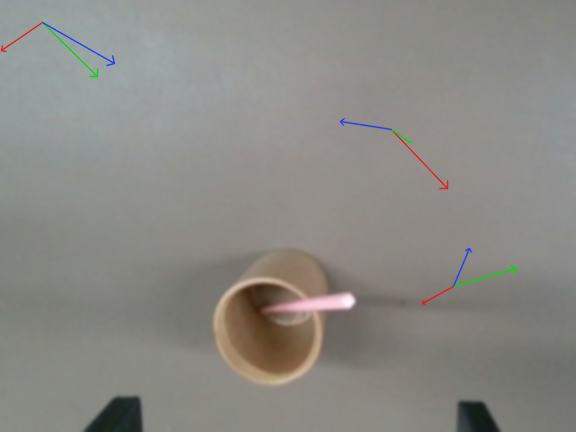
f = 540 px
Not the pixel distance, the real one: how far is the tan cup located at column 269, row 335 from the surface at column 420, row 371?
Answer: It comes to 6.2in.
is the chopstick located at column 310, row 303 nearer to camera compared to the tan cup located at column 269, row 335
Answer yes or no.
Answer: yes
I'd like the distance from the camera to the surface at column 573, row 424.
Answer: That's 19.9in.
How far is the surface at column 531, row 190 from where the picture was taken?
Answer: Roughly 18.9in.
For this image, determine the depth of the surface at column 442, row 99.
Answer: Roughly 18.9in from the viewpoint.
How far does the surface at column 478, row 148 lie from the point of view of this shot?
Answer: It's roughly 19.0in from the lens.
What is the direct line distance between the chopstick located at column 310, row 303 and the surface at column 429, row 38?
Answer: Roughly 10.6in in a straight line.
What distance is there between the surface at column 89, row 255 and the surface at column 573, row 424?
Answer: Straight line: 19.9in.
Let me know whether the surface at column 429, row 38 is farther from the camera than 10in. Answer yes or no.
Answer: yes
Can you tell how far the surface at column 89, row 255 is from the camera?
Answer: I'd say 21.1in.
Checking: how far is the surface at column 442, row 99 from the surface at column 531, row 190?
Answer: Somewhere around 4.7in.
